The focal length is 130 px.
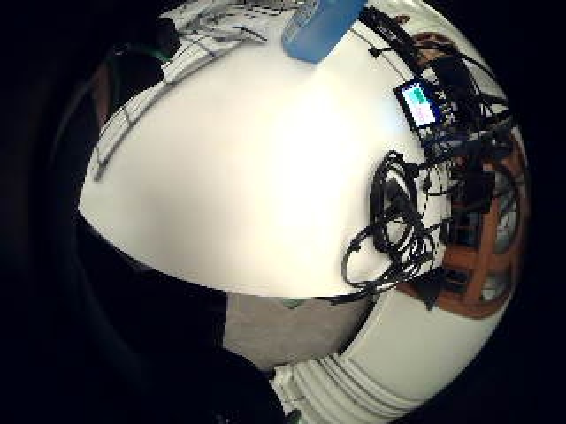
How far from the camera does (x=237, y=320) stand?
755 millimetres

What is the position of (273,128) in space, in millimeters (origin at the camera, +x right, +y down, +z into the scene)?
(-13, -70, 112)

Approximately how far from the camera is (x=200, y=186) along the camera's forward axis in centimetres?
9.6

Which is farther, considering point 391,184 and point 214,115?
point 391,184

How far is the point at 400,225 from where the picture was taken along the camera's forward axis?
0.581 ft

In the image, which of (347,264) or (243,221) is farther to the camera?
(347,264)

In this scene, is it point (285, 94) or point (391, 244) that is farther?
point (391, 244)

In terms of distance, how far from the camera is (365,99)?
0.520ft

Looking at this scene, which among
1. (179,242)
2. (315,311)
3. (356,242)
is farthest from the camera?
(315,311)

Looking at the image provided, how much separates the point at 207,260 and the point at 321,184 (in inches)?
4.94

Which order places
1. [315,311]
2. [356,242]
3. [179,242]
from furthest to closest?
1. [315,311]
2. [356,242]
3. [179,242]

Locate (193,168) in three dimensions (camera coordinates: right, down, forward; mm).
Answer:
(-77, -29, 94)

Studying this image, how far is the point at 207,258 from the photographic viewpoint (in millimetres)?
97

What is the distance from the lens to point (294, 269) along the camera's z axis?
124mm

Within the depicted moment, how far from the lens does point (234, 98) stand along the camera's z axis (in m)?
0.097

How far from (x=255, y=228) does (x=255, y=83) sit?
0.472 feet

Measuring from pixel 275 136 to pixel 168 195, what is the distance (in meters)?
0.106

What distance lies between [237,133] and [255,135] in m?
0.016

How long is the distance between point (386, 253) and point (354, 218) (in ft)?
0.294

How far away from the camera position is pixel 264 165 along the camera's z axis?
0.368 ft

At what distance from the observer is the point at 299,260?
0.125 metres

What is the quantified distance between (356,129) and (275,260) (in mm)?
180

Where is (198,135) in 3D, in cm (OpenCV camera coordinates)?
(-7.3, -5.8, 9.0)
